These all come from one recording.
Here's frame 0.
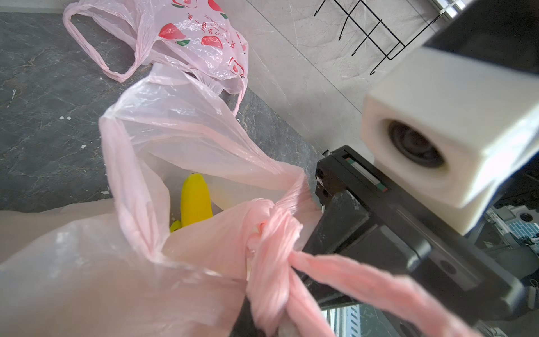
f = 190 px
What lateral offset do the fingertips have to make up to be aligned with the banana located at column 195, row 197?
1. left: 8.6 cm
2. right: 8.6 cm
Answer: 1. left: 8.6 cm
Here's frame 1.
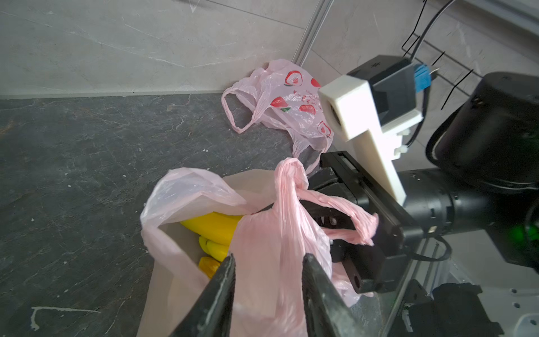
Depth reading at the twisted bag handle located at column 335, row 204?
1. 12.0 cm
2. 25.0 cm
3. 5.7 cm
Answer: 1. 12.0 cm
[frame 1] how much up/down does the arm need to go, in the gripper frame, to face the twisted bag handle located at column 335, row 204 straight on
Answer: up: 1.1 cm
